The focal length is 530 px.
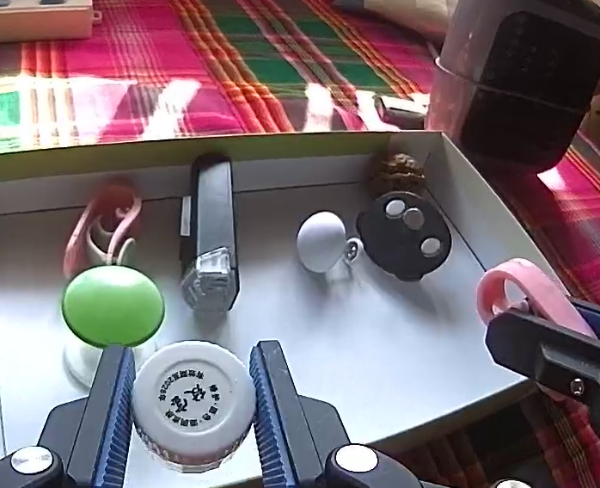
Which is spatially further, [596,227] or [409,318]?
[596,227]

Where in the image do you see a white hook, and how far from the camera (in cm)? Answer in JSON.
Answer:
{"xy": [321, 241], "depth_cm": 22.8}

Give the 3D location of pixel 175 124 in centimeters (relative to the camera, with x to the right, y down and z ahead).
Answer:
(-7.0, -6.8, 29.1)

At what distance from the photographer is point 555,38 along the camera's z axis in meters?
0.28

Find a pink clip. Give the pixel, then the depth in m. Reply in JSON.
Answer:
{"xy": [106, 224], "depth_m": 0.207}

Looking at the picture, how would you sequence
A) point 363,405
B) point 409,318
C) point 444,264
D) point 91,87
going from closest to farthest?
point 363,405
point 409,318
point 444,264
point 91,87

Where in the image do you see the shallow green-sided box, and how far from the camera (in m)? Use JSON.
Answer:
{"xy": [484, 189], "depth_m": 0.271}

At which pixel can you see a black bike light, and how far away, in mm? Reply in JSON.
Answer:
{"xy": [213, 241], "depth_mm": 199}

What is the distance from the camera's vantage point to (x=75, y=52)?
323 millimetres

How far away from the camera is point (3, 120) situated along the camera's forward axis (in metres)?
0.25

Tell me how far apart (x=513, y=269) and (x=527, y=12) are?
183 mm

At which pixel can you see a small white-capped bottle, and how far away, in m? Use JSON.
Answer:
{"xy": [192, 400], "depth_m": 0.106}

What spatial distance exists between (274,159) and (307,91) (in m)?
0.13

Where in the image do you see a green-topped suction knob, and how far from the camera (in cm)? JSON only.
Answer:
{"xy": [112, 310], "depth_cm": 16.1}

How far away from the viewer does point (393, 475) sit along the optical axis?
0.08 m

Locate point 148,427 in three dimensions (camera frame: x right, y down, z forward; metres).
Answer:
(-0.030, 0.038, 0.102)

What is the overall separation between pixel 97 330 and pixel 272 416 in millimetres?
83

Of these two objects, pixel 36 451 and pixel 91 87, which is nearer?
pixel 36 451

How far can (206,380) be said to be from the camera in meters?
0.11

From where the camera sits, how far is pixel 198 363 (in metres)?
0.11

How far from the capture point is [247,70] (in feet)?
1.19

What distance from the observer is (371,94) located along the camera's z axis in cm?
38.6

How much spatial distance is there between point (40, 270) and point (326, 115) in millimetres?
209
